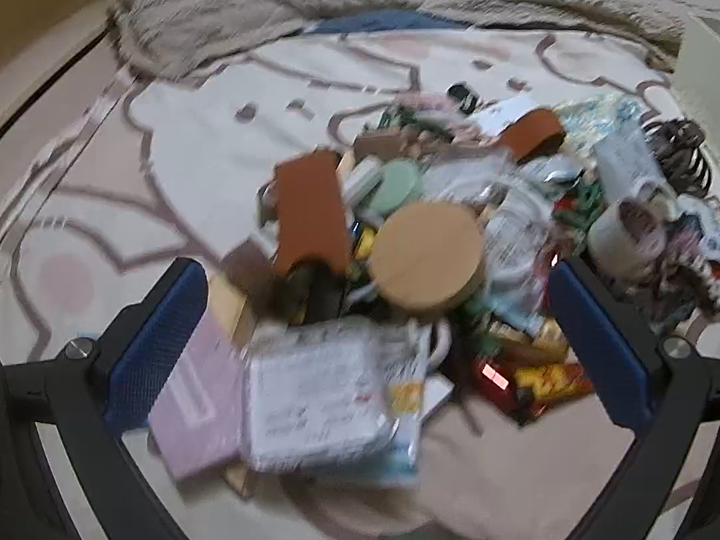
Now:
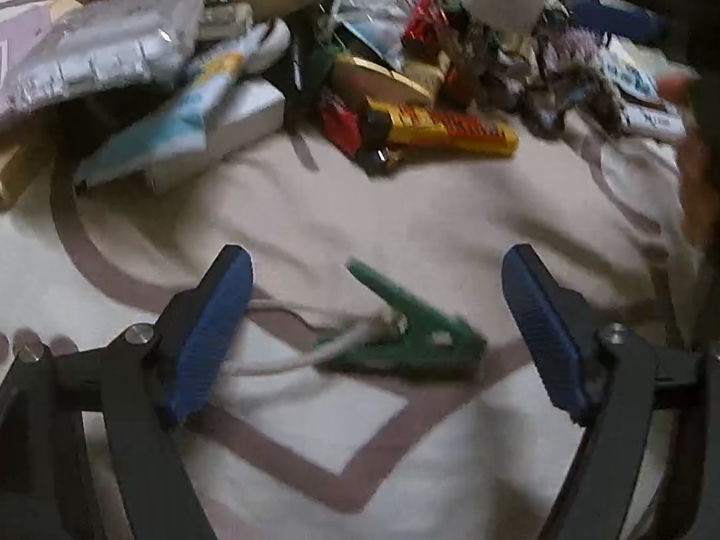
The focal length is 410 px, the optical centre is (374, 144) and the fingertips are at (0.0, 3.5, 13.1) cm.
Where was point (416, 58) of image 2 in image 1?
[551, 314]
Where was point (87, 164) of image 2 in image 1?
[313, 471]
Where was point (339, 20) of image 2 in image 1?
[489, 305]
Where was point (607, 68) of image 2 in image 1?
[707, 248]
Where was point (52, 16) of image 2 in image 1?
[223, 322]
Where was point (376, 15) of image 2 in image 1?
[517, 287]
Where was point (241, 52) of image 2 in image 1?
[421, 377]
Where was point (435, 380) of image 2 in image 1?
out of view
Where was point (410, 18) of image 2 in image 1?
[544, 276]
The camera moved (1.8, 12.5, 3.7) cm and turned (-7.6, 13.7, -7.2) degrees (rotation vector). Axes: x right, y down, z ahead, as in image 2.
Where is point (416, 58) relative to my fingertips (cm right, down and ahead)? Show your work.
Same point in image 1: (551, 314)
Lens distortion: too large to triangulate
Depth ≈ 20.4 cm
Right of the camera = (x − centre x) × depth / focal length = (416 − 374) × 20.4 / 410 = 2.1 cm
Down from the camera = (y − centre y) × depth / focal length = (58 − 144) × 20.4 / 410 = -4.3 cm
From the fingertips = (right, down, depth) − fingertips = (2.1, -4.3, 20.4) − (0.0, 3.5, 13.1) = (2.1, -7.8, 7.3) cm
Would closing now pinch that exact spot? no
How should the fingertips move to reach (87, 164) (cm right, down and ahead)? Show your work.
Same point in image 1: (313, 471)
Lens distortion: too large to triangulate
Depth ≈ 12.3 cm
Right of the camera ≈ -10.5 cm
Down from the camera ≈ 0.7 cm
From the fingertips = (right, down, depth) − fingertips = (-10.5, 0.7, 12.3) − (0.0, 3.5, 13.1) = (-10.5, -2.8, -0.8) cm
Would closing now pinch that exact spot? no
